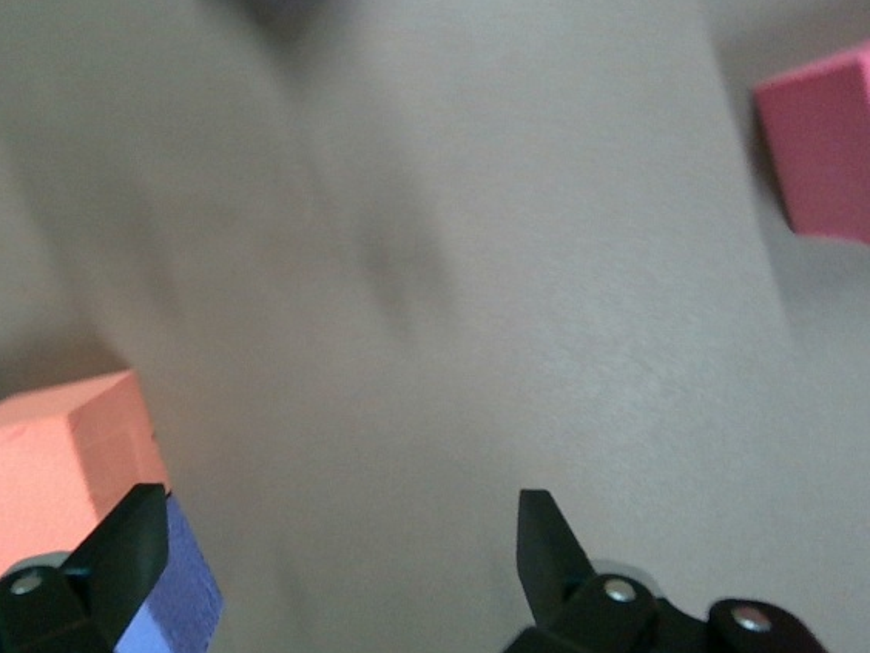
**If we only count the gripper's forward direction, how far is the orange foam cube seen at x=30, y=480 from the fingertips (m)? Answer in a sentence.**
The forward distance from the fingertips along the gripper's axis to the orange foam cube seen at x=30, y=480 is 0.045 meters.

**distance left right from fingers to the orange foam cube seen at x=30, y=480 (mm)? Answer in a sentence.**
The horizontal offset in the image from the tool tip to the orange foam cube seen at x=30, y=480 is 114 millimeters to the left.

